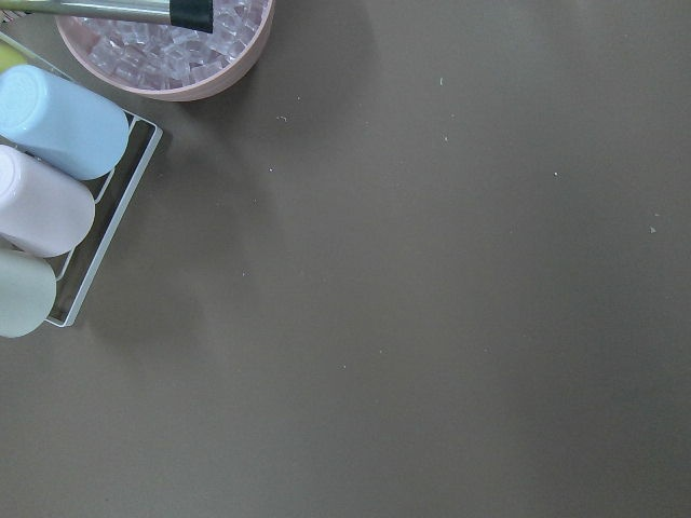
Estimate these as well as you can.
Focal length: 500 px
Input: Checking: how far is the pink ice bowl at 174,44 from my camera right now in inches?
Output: About 18.7 inches
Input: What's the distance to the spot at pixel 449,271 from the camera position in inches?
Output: About 19.8 inches
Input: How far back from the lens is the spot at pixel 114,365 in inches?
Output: About 20.3 inches
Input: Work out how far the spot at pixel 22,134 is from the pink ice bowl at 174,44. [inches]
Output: About 6.8 inches
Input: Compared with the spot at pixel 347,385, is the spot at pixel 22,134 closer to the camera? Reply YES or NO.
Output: YES
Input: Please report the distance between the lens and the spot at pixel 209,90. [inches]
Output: About 18.1 inches
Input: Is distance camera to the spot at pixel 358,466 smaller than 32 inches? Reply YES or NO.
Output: YES
